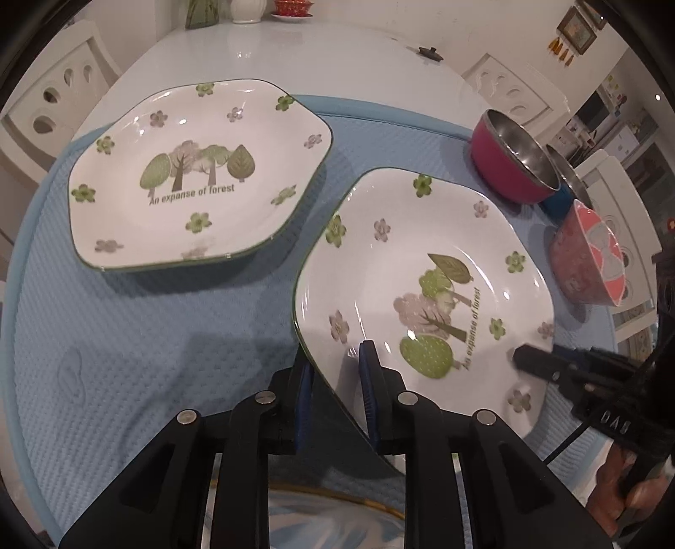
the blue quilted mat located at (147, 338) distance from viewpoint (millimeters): 112
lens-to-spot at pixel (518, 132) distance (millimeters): 218
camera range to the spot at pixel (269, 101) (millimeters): 169
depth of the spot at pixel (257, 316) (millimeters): 133
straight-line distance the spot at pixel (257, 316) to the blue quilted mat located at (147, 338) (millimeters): 66
